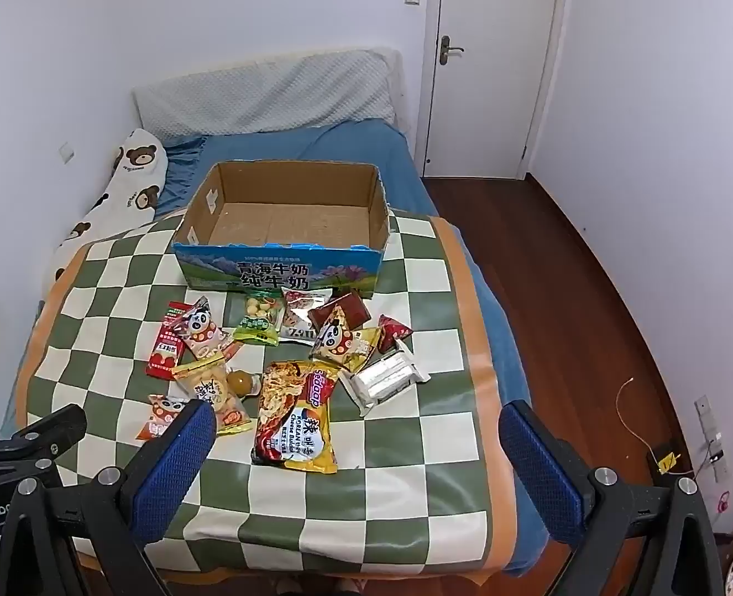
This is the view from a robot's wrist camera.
the spot at (158, 91) camera range:
138 centimetres
the spot at (498, 569) depth from viewpoint:
33 centimetres
measured distance the spot at (233, 75) to the spot at (158, 91):
47 centimetres
the spot at (333, 424) rearward offset from the spot at (340, 564):
12 centimetres
more distant of the spot at (424, 349) / the spot at (233, 75):
the spot at (233, 75)
the spot at (230, 516) range from camera:
35 centimetres
point-to-point distance the spot at (333, 424)–the spot at (424, 349):
18 centimetres
